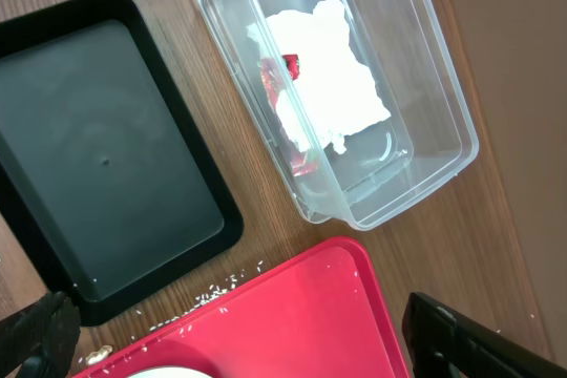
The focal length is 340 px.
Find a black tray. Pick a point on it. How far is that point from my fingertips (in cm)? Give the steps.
Where the fingertips would meet: pixel (237, 310), depth ≈ 9.5 cm
Black tray: pixel (49, 88), depth ≈ 32.8 cm
Forward = object depth - fingertip depth = 32.8 - 9.5 = 23.3 cm
Right of the fingertips ≈ -18.5 cm
Down from the fingertips ≈ -13.2 cm
Distance = √(forward² + right² + down²) = √(23.3² + (-18.5)² + (-13.2)²) = 32.5 cm
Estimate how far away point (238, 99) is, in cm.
39.1
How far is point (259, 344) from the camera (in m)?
0.400
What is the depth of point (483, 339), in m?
0.066
